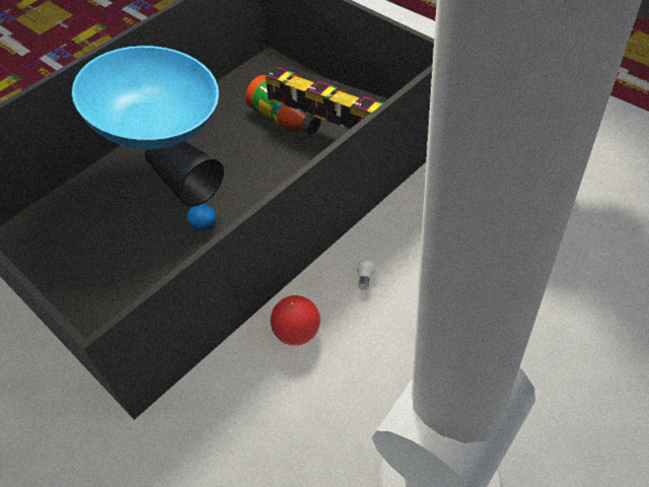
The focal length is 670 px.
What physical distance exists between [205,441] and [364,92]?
1.697 ft

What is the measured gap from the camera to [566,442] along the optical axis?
0.732 metres

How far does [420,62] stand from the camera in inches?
37.27

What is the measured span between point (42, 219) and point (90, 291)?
0.542ft

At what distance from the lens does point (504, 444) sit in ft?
1.733

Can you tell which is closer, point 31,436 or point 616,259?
point 31,436

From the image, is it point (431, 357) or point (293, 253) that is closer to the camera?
point (431, 357)

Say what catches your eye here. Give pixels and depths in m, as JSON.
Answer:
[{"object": "bulb", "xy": [365, 273], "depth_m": 0.862}, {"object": "bowl", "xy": [145, 96], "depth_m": 0.948}, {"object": "cup", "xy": [181, 165], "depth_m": 0.876}, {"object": "box", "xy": [320, 96], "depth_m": 0.951}]

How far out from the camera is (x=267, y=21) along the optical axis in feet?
3.788

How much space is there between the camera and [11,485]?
2.438ft

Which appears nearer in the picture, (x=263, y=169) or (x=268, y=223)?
(x=268, y=223)

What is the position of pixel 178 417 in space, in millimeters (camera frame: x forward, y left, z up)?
(780, 170, -203)

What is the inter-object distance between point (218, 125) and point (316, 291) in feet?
1.195

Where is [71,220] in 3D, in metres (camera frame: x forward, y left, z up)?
(0.974, 0.369, 0.033)

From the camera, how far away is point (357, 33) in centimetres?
100.5

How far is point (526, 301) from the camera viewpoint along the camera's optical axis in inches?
14.10

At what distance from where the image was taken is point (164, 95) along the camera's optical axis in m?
0.953

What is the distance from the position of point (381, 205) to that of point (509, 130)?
0.699 meters
